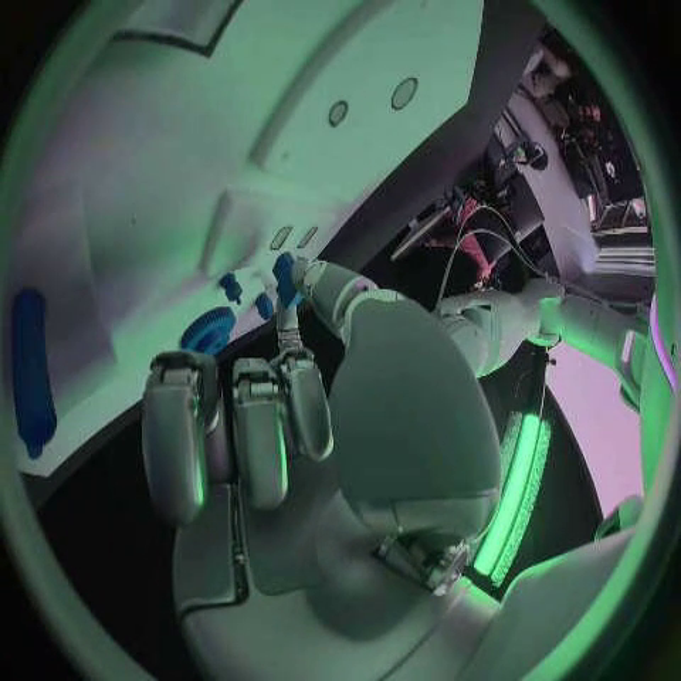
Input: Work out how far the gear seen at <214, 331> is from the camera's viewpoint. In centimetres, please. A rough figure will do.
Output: 17
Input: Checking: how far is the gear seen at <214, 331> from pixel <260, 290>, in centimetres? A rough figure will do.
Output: 7
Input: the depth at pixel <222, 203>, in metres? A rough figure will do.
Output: 0.08
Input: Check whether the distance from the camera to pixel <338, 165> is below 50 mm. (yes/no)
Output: No
